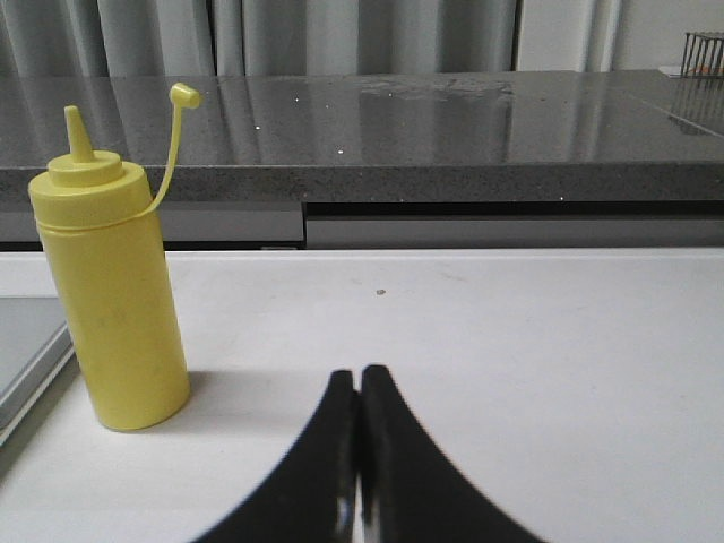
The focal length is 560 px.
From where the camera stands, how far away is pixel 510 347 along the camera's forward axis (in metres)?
0.433

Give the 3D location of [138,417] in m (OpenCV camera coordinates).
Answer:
(-0.140, 0.101, 0.356)

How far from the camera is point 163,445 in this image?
0.350 meters

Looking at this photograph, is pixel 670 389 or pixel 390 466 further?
pixel 670 389

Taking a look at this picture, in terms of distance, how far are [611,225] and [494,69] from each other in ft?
2.024

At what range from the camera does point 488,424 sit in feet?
1.178

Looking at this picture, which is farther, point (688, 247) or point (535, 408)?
point (688, 247)

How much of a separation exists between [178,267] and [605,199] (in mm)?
434

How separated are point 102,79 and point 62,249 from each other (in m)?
0.930

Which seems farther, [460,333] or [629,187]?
[629,187]

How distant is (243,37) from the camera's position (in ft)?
3.598

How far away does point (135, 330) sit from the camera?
332 millimetres

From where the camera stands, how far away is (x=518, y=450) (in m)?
0.339

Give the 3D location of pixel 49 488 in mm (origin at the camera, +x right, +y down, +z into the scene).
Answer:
(-177, 132, 322)

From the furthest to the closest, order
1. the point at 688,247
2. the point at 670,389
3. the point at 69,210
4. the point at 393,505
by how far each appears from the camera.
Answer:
the point at 688,247, the point at 670,389, the point at 69,210, the point at 393,505

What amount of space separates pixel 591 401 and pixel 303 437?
341 mm

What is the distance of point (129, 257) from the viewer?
1.029 feet

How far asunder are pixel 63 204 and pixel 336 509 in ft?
0.914

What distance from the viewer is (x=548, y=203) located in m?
0.579

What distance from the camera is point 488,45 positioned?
109.1 centimetres

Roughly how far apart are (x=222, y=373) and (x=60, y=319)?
4.99 inches

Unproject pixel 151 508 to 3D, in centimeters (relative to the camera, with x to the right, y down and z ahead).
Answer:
(-11.4, 13.7, 30.9)

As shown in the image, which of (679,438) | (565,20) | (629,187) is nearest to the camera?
(679,438)
